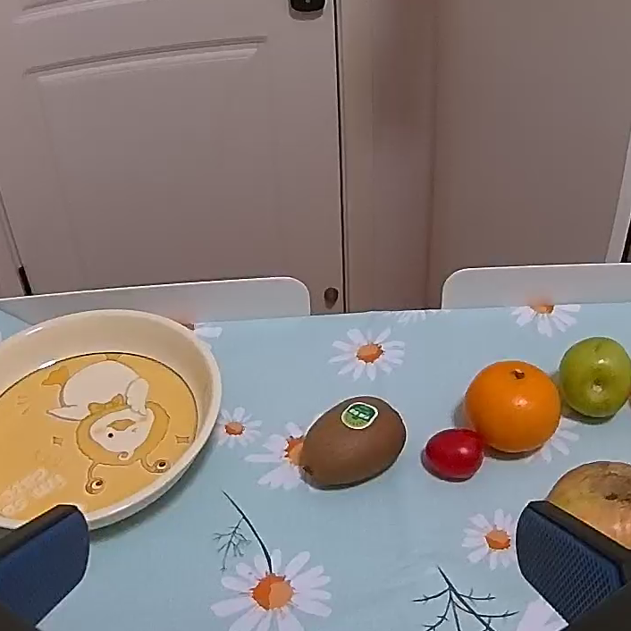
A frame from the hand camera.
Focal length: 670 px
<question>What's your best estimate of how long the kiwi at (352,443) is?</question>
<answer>6.7 cm</answer>
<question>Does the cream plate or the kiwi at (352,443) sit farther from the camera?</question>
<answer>The cream plate</answer>
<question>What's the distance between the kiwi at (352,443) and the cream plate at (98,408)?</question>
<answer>18.6 cm</answer>
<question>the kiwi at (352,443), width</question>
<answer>4.7 cm</answer>
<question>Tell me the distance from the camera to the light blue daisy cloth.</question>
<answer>34.4 cm</answer>
